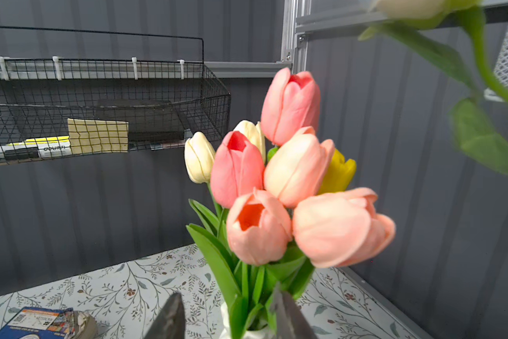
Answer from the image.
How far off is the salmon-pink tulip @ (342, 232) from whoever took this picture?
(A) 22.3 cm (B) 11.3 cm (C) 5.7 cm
B

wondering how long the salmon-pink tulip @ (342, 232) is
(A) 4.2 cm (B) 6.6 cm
A

